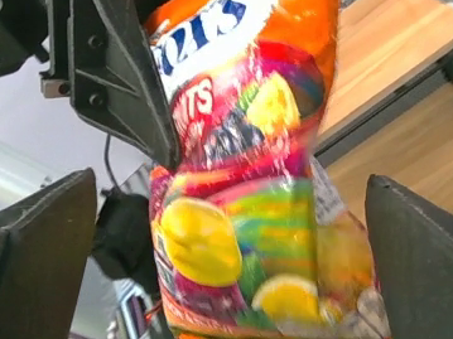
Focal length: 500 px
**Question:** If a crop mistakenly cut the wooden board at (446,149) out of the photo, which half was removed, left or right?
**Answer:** right

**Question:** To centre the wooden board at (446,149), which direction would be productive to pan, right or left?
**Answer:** right

